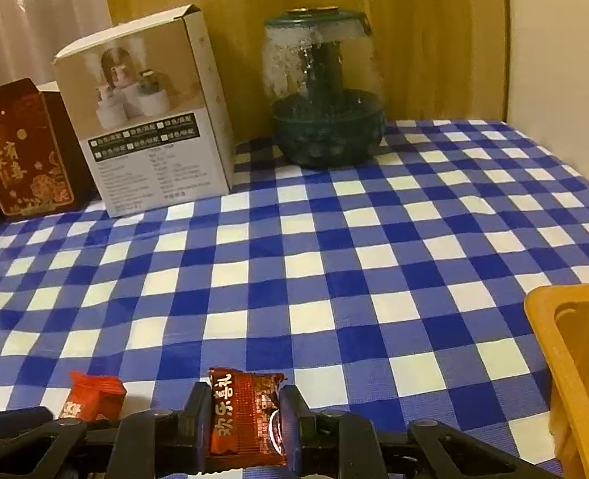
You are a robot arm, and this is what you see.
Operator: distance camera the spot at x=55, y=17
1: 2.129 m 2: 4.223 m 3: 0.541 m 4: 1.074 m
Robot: 4
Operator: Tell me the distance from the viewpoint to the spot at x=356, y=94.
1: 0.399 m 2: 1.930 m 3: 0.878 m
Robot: 1
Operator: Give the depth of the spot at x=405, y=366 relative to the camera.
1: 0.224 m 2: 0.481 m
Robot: 1
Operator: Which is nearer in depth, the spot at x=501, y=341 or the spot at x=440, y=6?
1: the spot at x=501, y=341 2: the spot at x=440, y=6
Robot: 1
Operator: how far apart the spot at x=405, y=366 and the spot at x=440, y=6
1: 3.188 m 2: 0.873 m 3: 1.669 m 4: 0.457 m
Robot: 4
